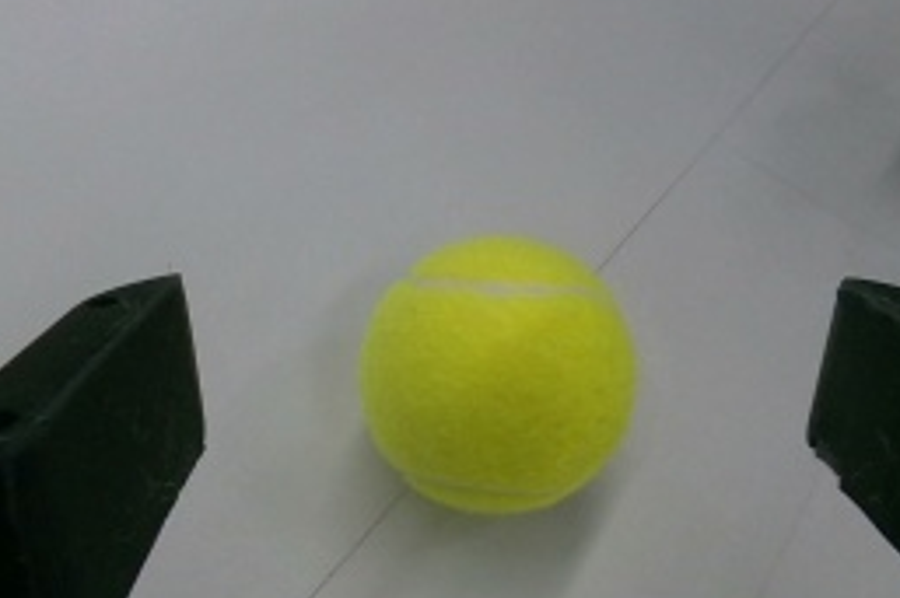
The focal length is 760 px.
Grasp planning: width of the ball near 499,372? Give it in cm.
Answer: 6.2
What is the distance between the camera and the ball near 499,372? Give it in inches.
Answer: 6.2
